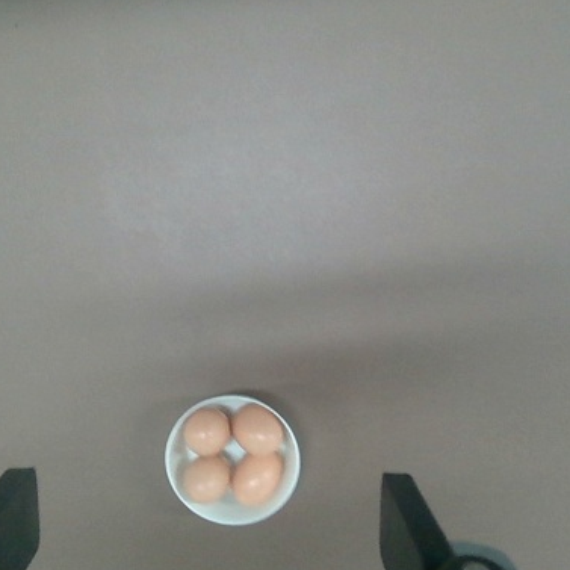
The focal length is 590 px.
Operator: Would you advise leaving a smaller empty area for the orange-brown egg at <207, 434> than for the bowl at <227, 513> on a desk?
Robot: yes
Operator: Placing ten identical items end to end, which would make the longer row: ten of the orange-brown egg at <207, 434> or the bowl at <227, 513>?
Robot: the bowl
